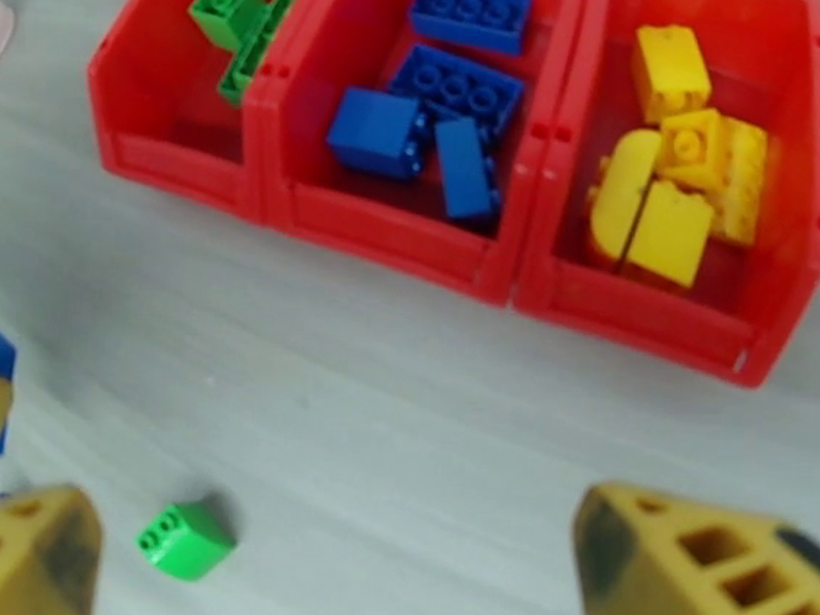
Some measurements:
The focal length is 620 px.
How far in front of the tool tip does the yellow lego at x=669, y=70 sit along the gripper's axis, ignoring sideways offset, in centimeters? Approximately 20.3 cm.
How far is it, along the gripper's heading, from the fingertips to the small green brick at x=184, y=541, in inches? About 3.8 in.
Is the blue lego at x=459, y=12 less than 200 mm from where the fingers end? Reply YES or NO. NO
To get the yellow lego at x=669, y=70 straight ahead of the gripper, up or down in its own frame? Go up.
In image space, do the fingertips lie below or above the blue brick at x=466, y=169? The fingertips appear below the blue brick at x=466, y=169 in the photo.
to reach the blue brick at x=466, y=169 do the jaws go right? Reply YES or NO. YES
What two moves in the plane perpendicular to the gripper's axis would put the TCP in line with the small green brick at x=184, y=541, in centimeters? Move 7.7 cm left and 16.1 cm down.
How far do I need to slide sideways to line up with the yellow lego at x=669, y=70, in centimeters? Around 15.4 cm right.
